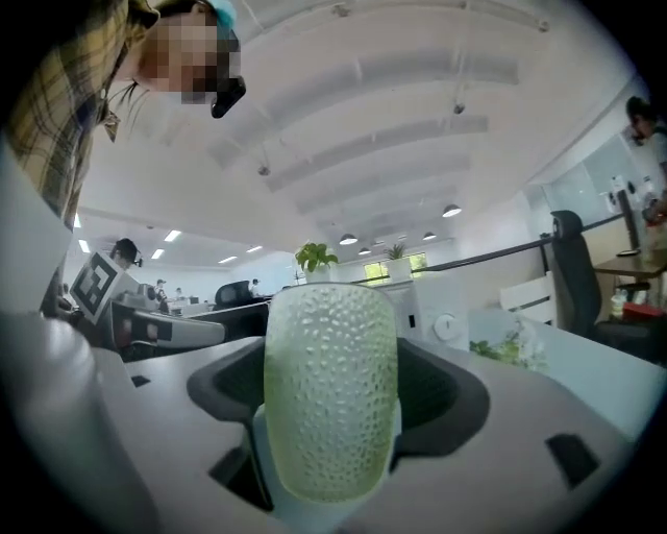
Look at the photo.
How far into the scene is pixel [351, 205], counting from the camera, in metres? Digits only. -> 4.6
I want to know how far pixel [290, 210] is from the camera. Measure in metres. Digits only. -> 4.5
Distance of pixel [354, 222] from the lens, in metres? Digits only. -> 5.4
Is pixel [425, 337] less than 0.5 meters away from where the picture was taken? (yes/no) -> yes
